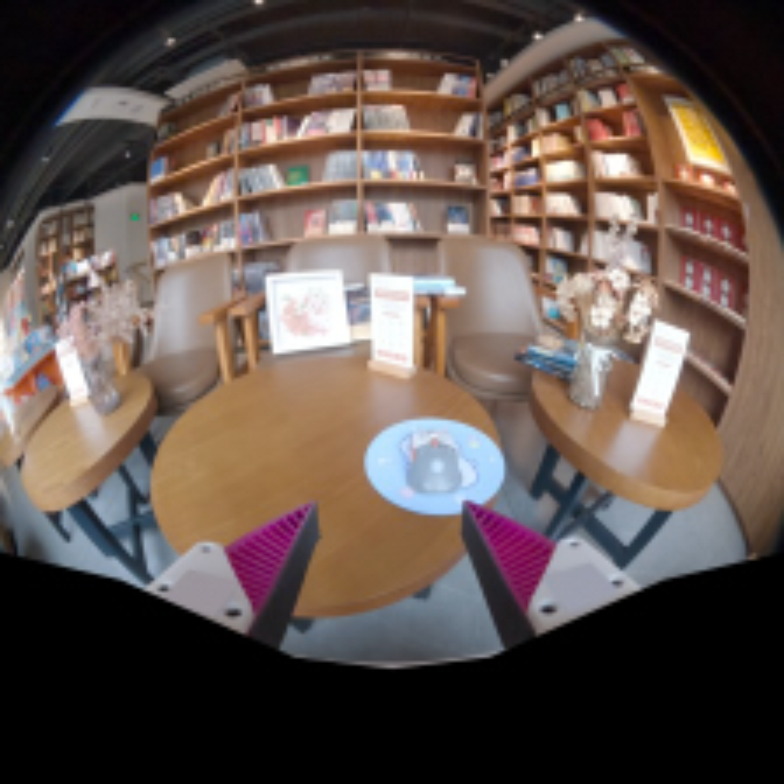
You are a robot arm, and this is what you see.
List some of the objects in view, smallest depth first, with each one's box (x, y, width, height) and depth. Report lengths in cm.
- gray computer mouse: [406, 444, 56, 50]; 37.4 cm
- blue round mouse pad: [364, 420, 140, 94]; 43.3 cm
- glass vase: [567, 336, 45, 74]; 52.8 cm
- white sign stand: [368, 273, 48, 105]; 60.3 cm
- white framed picture: [266, 270, 84, 84]; 103.5 cm
- brown leather chair: [140, 256, 94, 157]; 112.8 cm
- brown leather chair: [434, 238, 108, 161]; 123.0 cm
- book: [287, 164, 21, 22]; 168.8 cm
- book: [329, 200, 28, 34]; 173.7 cm
- book: [444, 206, 25, 28]; 188.3 cm
- book: [304, 210, 22, 28]; 191.1 cm

